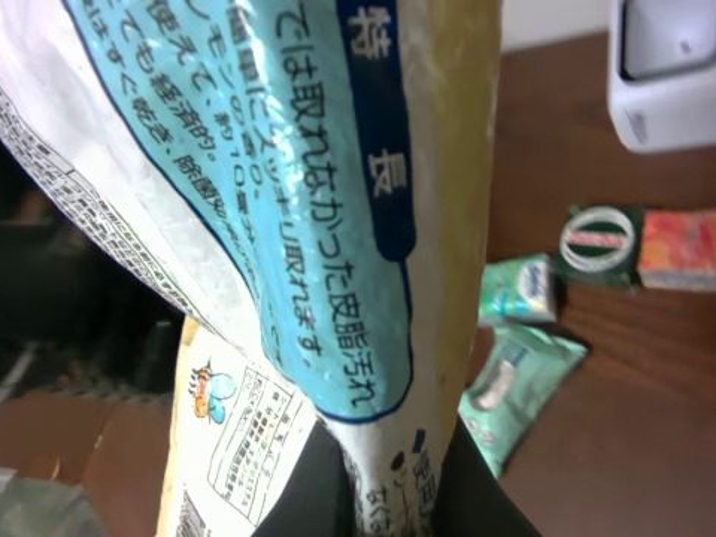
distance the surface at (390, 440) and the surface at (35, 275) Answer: approx. 277 mm
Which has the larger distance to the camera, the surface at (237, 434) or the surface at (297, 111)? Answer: the surface at (237, 434)
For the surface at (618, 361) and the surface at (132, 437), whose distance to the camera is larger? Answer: the surface at (132, 437)
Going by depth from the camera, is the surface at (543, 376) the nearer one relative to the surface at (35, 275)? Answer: no
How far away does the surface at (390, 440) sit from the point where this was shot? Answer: approx. 63 mm
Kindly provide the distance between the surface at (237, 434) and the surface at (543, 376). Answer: approx. 290 mm
